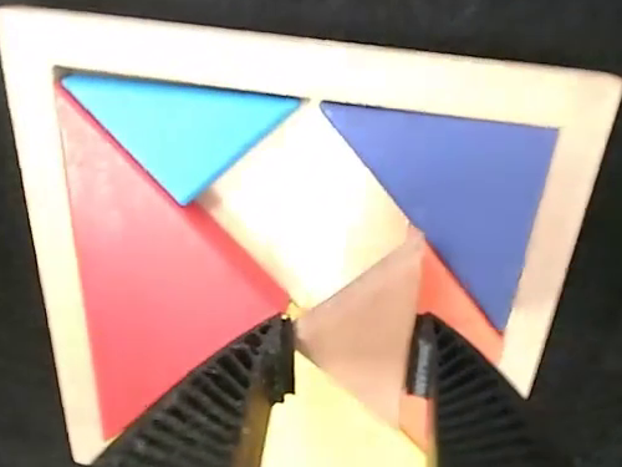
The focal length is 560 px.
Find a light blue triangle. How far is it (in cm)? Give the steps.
Location: (178, 126)
Edge pixels: (169, 192), (182, 83)
Size in pixels = sqrt((182 - 169)^2 + (192 - 83)^2) = 110 px
Physical size: about 2.3 cm
Depth = focal length * physical size / size in pixels = 560 * 2.3 / 110 = 11.7 cm
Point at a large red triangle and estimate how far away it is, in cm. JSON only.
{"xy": [152, 292], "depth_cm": 13.4}
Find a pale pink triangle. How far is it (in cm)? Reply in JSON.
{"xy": [363, 338], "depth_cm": 11.6}
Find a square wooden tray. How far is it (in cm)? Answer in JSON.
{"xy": [320, 59], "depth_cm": 11.2}
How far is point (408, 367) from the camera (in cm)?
12.1
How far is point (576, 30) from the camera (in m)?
0.111
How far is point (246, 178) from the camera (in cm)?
12.6
